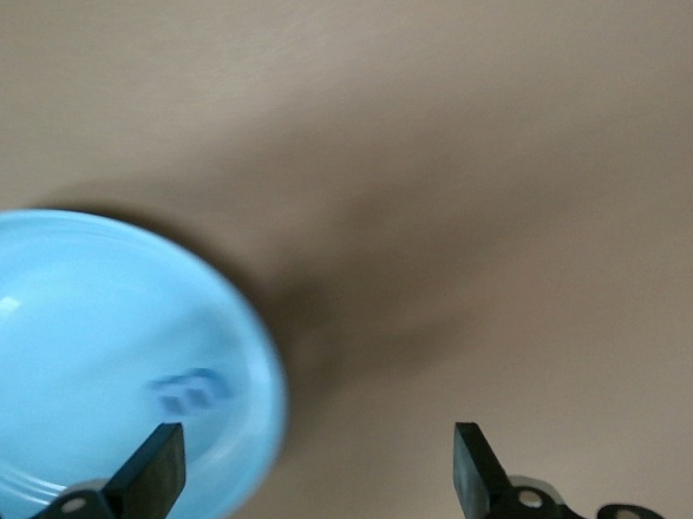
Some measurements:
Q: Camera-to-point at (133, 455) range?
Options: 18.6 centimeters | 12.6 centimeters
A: 12.6 centimeters
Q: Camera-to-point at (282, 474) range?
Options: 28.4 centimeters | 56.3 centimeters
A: 28.4 centimeters
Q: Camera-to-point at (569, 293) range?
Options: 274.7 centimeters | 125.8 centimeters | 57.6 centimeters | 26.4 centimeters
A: 26.4 centimeters
